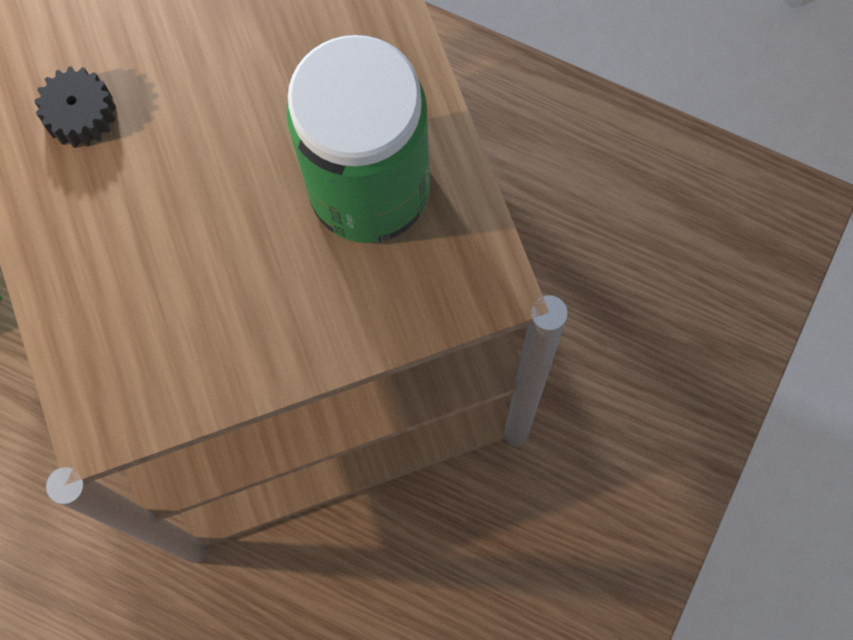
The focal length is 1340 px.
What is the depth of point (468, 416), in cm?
116.2
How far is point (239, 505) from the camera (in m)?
1.145
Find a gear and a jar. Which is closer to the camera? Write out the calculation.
Gear: pixel (75, 107), depth ≈ 79.7 cm
Jar: pixel (360, 137), depth ≈ 66.6 cm
Compare the depths: 66.6 < 79.7
Closer to the camera: jar
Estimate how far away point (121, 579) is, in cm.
114.5
